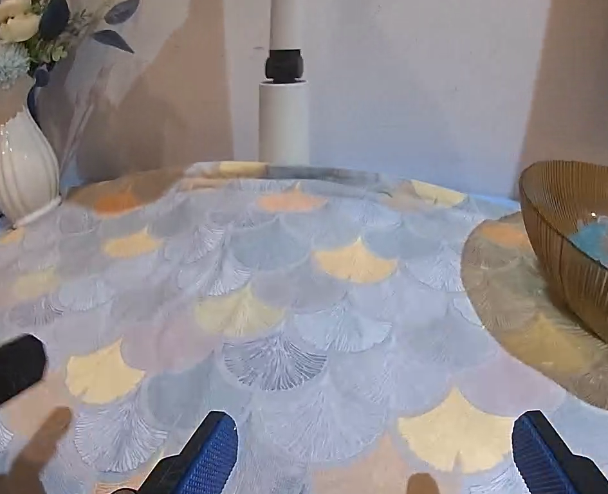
Input: how far the point at (533,91) from the pale wall seen at (432,15)
Output: 13.0 centimetres.
Input: how far the white pole seen at (285,111) from the table seen at (271,304)
Output: 18.1 centimetres.
Input: how far the point at (417,215) from the point at (159,93)
Output: 34.4 centimetres.
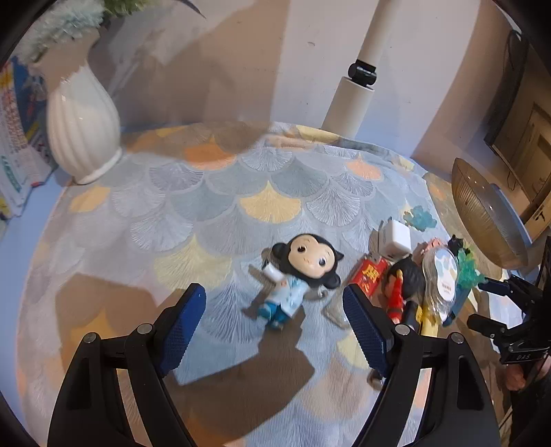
Input: how far the black-haired doll seen at (296,275) from the point at (164,198)
Output: 13.1 centimetres.
Input: how far the point at (176,218) from the point at (445,228)
Output: 34.4 centimetres.
Input: how far the point at (375,350) from the point at (400,207)
Output: 21.2 centimetres.
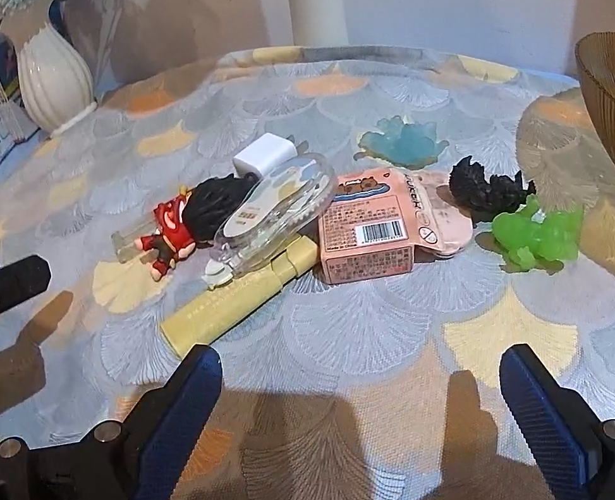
Input: how far the teal toy seen at (400,140) from the black toy seen at (488,186)
Output: 6.9 centimetres.
Input: how far the pink box seen at (368,233) from the yellow stick seen at (239,301)
Output: 6.1 centimetres.
Input: how far the green toy seen at (540,236) from the white adapter seen at (265,154)
Output: 14.7 centimetres.
